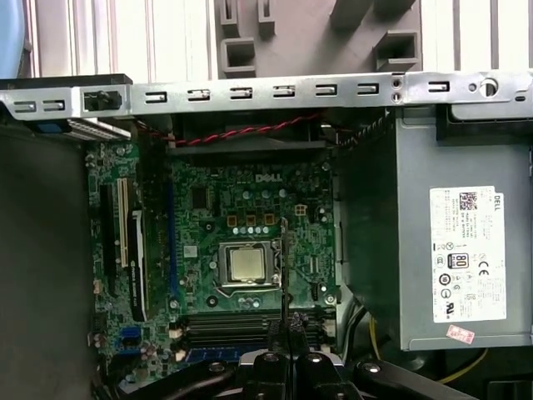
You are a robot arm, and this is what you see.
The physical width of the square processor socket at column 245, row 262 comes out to 5 centimeters.
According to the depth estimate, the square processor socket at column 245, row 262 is 32 centimeters from the camera.
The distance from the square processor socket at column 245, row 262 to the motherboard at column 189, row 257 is 6 centimeters.
